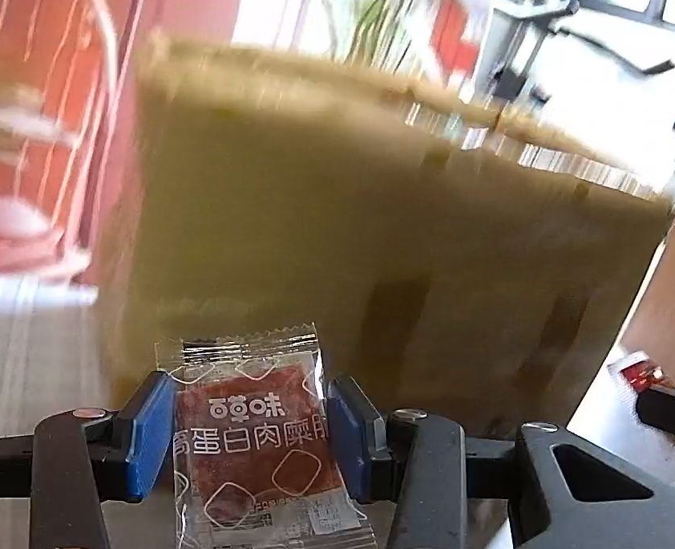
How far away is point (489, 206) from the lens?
0.260 m

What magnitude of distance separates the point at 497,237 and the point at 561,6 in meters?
0.966

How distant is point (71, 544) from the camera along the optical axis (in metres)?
0.061

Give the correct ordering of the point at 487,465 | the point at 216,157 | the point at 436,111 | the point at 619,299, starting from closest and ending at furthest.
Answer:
the point at 487,465
the point at 216,157
the point at 619,299
the point at 436,111

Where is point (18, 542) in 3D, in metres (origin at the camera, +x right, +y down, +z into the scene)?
(-0.145, 0.129, 0.232)

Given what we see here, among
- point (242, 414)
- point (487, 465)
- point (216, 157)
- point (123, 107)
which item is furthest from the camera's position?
point (123, 107)

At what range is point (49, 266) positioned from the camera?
563mm

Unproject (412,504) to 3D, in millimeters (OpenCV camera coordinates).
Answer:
(11, 31, 76)

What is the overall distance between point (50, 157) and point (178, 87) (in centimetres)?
36.9

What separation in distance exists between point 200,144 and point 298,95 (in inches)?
1.62

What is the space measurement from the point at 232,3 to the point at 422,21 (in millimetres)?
266

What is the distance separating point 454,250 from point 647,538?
0.209m

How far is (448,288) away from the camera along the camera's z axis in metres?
0.280

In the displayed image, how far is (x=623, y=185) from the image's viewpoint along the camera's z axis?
293mm

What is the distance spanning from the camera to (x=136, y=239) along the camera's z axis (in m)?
0.231

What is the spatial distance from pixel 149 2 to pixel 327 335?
0.388 meters

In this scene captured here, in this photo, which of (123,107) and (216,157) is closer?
(216,157)

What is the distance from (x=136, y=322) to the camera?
0.246 m

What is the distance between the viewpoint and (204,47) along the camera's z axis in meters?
0.380

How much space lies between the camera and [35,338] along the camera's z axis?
1.246 ft

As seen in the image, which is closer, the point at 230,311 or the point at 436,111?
the point at 230,311

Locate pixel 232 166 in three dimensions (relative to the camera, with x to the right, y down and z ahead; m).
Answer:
(-0.039, -0.041, 0.222)

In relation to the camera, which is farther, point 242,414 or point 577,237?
point 577,237
